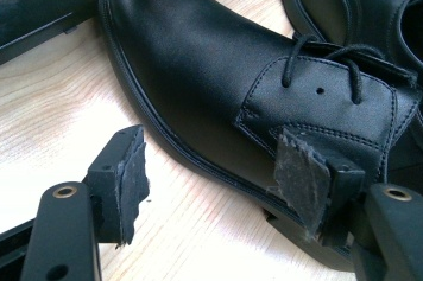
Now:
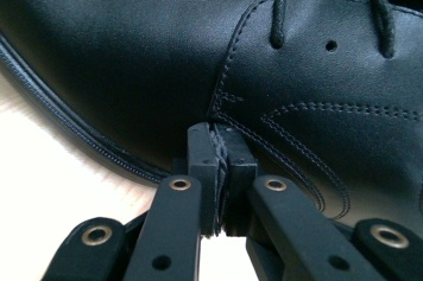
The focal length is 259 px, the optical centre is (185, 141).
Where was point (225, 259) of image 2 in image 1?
[258, 248]
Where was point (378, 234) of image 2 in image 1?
on the gripper
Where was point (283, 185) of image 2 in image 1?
on the gripper
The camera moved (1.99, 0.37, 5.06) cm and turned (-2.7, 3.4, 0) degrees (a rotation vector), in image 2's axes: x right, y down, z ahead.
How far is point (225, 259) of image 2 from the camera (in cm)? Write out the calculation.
Match in image 1: (258, 248)
Lens distortion: small
Corrected for the turn = (258, 248) rotated by (2.7, -3.4, 0) degrees = (241, 233)
Shift in y = 233 - 259 = -26 px
Pixels from centre = 233 - 141 = 92 px
Depth = (focal length * move down - pixels from centre * move ahead) / shift = (259 * 0.37 - 92 * 5.06) / (-26) = (95.83 - 465.52) / (-26) = -369.69 / (-26) = 14.2 cm
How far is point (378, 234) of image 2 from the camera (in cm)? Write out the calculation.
Match in image 1: it moves with the camera, so can't triangulate
Estimated depth ≈ 5.9 cm
